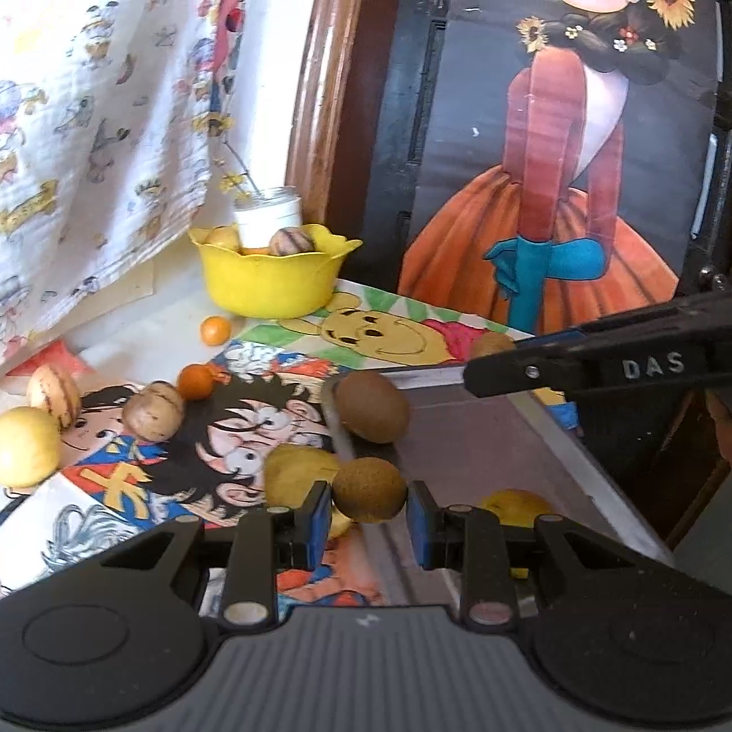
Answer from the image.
> Which side should I shove the patterned white cloth at column 69, row 125 from, left or right, so it slides out of the frame across the closer side edge?
right
> If the camera fired its flash, would the brown kiwi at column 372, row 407 catch more of that light than the large yellow-green fruit at column 22, row 441?
no
> Wiping the photo from its right edge toward its left edge, which gets reached sooner, the brown kiwi or the large yellow-green fruit at column 22, row 441?
the brown kiwi
> Using a camera frame where z increases straight out from the lens, is the z value of the brown kiwi smaller than that of the large yellow-green fruit at column 22, row 441?
no
> To narrow the gap between the brown kiwi and the large yellow-green fruit at column 22, row 441 by nudging only the large yellow-green fruit at column 22, row 441, which side of the large yellow-green fruit at column 22, row 441 do you touch, right or left, in the camera's view?
left
